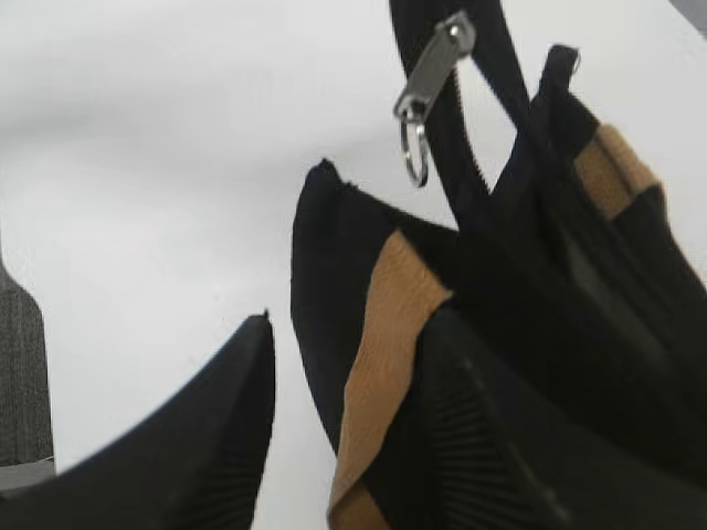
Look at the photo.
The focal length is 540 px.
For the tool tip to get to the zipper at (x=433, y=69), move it 2.3 cm right, 5.6 cm up and 5.1 cm forward.
